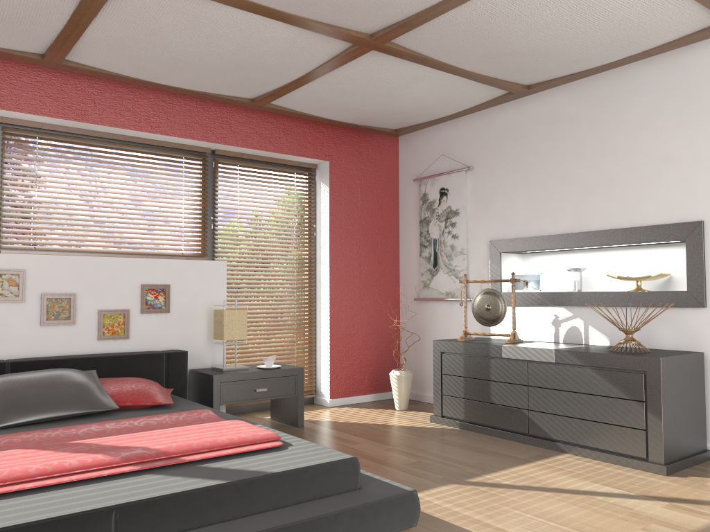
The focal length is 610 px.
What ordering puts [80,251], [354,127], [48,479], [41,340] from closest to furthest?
[48,479]
[41,340]
[80,251]
[354,127]

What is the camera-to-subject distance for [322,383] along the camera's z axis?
5299 millimetres

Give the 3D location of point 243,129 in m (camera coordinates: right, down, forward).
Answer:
(-0.88, -1.07, 4.82)

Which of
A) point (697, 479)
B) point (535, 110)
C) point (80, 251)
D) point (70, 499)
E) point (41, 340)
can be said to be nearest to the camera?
point (70, 499)

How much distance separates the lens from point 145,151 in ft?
15.1

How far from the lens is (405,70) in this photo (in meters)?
3.88

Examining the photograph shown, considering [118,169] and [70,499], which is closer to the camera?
[70,499]

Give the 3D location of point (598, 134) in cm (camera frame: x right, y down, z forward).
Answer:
(165, -89, 416)

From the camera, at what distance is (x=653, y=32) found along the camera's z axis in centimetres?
333

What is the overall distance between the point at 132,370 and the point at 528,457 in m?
2.51

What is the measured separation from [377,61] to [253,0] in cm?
102

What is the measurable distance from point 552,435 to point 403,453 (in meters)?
0.92

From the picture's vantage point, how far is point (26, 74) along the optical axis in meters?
3.91

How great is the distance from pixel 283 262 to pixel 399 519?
3161 mm

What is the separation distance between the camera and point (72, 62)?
3.80 metres

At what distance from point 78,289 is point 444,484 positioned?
257 centimetres

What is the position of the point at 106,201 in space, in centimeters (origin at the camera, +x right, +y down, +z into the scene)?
(-176, -45, 434)

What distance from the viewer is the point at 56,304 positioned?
387 centimetres

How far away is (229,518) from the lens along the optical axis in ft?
6.75

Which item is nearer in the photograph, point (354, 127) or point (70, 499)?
point (70, 499)

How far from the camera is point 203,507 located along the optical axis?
2002mm

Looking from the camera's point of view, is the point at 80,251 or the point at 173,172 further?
the point at 173,172

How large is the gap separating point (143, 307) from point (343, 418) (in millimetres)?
1701
